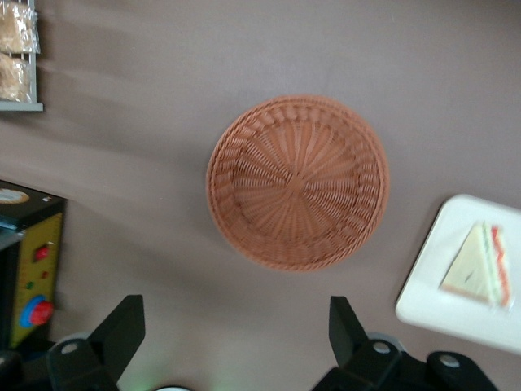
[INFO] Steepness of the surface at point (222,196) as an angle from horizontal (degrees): 59
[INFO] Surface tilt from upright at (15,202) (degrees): 0
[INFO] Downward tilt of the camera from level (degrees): 75
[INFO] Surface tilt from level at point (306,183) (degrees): 2
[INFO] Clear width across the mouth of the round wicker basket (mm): 273
